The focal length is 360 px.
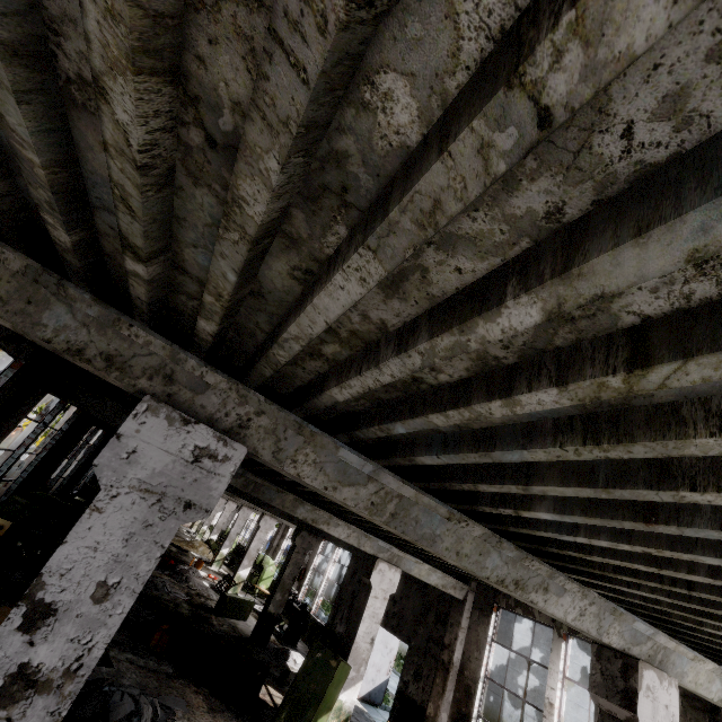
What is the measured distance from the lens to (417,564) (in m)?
9.77

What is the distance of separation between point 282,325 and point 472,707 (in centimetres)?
1116

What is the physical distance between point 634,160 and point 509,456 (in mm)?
1867

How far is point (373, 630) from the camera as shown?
876 centimetres

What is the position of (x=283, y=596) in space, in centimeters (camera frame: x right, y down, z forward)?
(-287, 874, 1341)

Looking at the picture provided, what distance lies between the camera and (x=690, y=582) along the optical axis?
323 centimetres

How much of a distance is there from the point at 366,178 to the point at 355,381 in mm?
1340

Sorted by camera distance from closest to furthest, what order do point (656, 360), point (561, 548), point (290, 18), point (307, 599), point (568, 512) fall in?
point (290, 18)
point (656, 360)
point (568, 512)
point (561, 548)
point (307, 599)

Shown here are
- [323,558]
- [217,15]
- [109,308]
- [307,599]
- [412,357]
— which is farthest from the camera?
[323,558]

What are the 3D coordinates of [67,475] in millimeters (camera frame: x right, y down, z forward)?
(-12548, 4889, 15414)

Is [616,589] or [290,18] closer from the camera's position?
[290,18]

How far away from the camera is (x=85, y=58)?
4.48 feet

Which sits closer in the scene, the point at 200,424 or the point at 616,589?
the point at 200,424

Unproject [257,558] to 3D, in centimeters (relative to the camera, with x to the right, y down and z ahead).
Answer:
(-609, 1168, 2130)

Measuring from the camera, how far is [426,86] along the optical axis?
3.29ft

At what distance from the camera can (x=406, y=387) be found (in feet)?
8.31

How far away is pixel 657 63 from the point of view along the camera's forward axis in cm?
80

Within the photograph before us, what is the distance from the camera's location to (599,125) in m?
0.93

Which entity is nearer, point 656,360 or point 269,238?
point 656,360

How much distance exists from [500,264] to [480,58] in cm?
66

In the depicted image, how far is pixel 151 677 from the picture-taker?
764cm

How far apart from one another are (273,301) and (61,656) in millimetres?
2351

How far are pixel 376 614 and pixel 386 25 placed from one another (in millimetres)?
10663
